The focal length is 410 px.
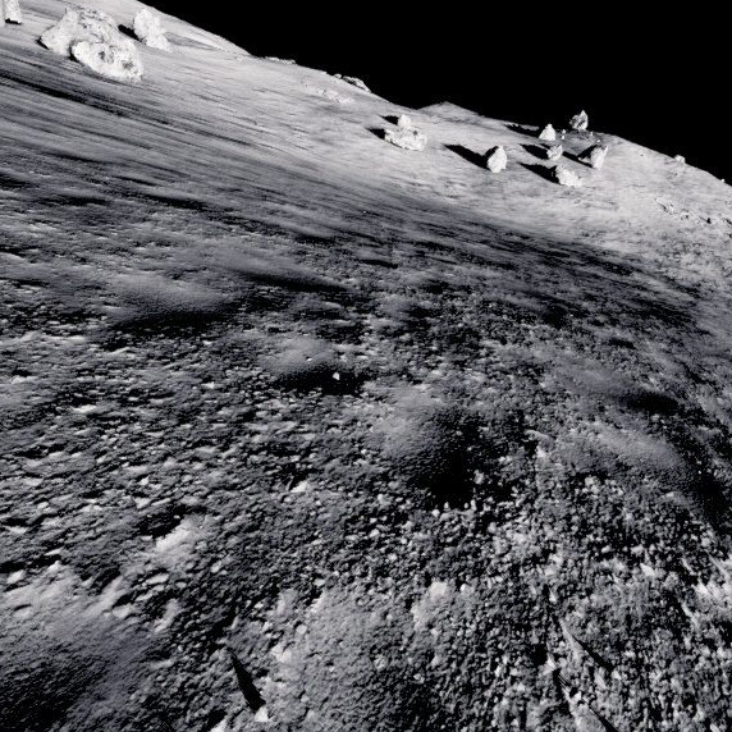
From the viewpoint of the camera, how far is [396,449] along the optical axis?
2.42 metres

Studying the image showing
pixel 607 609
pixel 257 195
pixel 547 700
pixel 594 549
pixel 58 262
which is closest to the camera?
pixel 547 700

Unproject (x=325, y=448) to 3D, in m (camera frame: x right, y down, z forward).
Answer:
(-0.22, 0.44, 2.24)

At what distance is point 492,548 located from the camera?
198 centimetres

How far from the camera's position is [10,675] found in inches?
43.5

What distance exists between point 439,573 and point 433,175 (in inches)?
1375

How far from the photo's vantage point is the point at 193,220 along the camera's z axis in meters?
5.43

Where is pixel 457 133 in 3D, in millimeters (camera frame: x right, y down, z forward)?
(10214, -25942, 44539)

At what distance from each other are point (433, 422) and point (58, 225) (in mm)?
3875

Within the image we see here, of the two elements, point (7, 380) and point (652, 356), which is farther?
point (652, 356)

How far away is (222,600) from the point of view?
4.65 feet

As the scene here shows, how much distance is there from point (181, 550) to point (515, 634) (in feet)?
4.30

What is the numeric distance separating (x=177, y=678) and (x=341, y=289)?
3973 mm

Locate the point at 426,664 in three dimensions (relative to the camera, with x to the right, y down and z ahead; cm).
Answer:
(21, 101, 143)

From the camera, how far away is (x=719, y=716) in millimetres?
1594

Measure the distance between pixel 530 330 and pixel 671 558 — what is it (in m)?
3.74

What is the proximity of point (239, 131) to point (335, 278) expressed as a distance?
75.1ft

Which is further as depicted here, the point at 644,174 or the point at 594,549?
the point at 644,174

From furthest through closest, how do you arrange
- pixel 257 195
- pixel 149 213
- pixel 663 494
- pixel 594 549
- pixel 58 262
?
pixel 257 195 > pixel 149 213 > pixel 58 262 > pixel 663 494 > pixel 594 549

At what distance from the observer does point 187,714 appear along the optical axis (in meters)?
1.14

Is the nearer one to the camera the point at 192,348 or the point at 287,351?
the point at 192,348

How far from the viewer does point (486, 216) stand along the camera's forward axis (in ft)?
84.6

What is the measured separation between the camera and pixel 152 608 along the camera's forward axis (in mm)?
1336
